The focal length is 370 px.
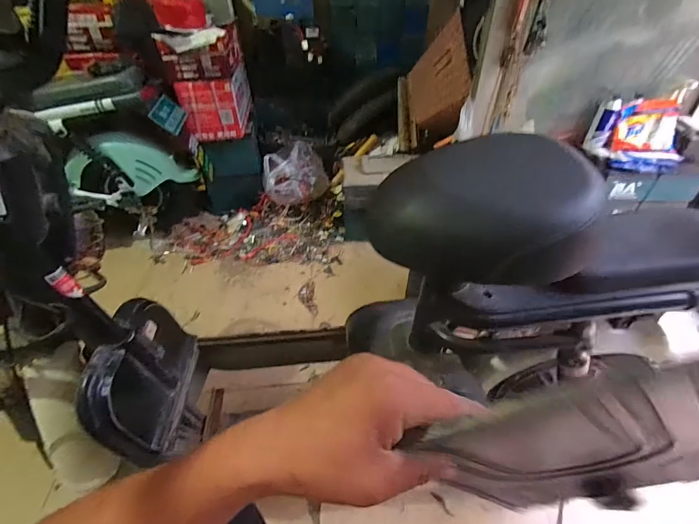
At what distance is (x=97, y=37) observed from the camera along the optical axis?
1165mm

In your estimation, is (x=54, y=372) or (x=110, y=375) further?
(x=54, y=372)

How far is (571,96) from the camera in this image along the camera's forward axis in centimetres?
113.5

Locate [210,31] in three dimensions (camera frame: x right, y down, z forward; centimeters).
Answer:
(-44.4, -73.4, 116.0)

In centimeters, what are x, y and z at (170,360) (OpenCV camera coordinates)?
(-33.0, 18.2, 67.1)

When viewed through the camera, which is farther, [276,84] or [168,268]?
[276,84]

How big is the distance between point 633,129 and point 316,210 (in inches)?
43.75

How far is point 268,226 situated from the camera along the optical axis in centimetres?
150.1

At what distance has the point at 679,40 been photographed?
1.026m

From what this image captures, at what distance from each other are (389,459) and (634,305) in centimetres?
44.0

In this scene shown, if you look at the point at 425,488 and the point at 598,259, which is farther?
the point at 425,488

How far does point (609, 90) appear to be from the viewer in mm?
1110

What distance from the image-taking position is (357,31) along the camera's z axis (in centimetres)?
156.7

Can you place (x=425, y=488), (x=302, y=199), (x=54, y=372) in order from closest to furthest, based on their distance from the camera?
(x=54, y=372) < (x=425, y=488) < (x=302, y=199)

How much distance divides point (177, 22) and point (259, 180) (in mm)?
609

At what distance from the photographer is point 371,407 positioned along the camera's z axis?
0.228 m

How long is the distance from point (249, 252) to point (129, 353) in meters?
0.841

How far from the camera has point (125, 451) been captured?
567 millimetres

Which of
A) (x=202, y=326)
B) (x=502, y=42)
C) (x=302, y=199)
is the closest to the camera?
(x=502, y=42)

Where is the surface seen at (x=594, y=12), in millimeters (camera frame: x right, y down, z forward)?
(665, -679, 995)

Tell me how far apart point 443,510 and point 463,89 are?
1.169 meters

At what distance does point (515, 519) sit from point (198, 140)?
4.756ft

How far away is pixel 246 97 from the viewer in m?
1.508
